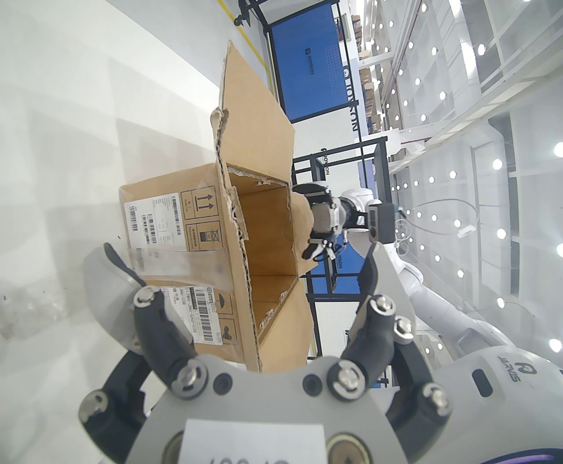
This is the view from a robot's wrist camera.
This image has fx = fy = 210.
**Question:** The spot at pixel [270, 328] is how far from the camera? Roughly is fine. Reply in plain English.
**Answer:** I'd estimate 12in.

**Question:** The spot at pixel [291, 337] is how far from the camera? Roughly is fine. Reply in plain English.
**Answer:** I'd estimate 14in.

**Question:** The spot at pixel [142, 122] is how far from the camera? Roughly is fine. Reply in plain English.
**Answer:** I'd estimate 13in.

**Question:** The spot at pixel [325, 244] is how far from the camera? Roughly is fine. Reply in plain English.
**Answer:** I'd estimate 16in.

**Question:** The spot at pixel [271, 60] is how far from the camera? Roughly is fine. Reply in plain English.
**Answer:** I'd estimate 122in.

